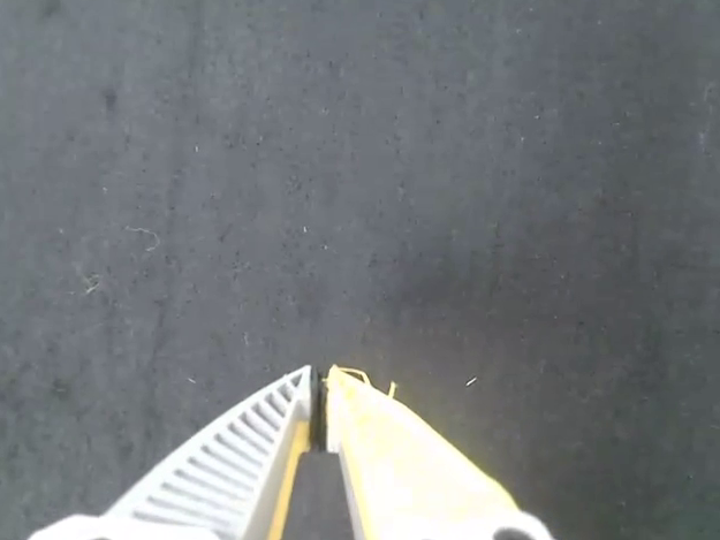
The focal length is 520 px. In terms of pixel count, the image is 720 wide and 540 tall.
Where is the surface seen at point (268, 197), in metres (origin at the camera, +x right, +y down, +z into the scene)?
(-0.031, -0.025, 0.177)

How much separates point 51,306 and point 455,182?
143 mm

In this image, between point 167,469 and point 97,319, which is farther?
point 97,319

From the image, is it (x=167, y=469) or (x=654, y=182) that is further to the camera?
(x=654, y=182)

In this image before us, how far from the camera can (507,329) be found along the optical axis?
182mm

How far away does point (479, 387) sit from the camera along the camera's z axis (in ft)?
0.598

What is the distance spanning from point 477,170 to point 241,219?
0.082 metres

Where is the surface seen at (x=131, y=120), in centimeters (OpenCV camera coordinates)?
(-7.7, -5.0, 17.5)

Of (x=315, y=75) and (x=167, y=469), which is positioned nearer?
(x=167, y=469)

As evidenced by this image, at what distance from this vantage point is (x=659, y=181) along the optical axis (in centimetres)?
18.2

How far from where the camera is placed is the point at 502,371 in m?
0.182

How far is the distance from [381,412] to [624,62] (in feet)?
0.487

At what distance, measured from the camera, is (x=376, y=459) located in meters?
0.094

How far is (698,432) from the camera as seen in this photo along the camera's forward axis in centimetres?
18.6

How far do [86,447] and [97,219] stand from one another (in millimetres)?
78

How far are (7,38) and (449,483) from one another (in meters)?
0.195

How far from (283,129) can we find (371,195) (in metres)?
0.037

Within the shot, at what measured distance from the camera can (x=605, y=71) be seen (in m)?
0.180

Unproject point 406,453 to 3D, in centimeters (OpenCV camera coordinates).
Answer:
(0.8, 3.3, 9.7)

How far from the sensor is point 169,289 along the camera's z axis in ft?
0.580

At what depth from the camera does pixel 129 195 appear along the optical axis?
176 millimetres
